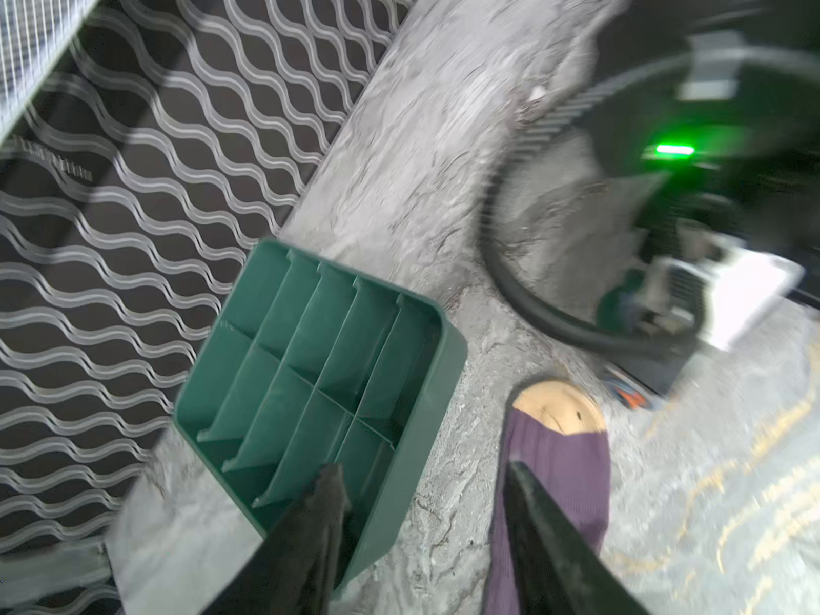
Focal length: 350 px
* **approach-axis distance from fingertips to the green divided tray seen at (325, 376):** 8.8 inches.
* **the green divided tray left/right from fingers:** Left 3.9 inches.
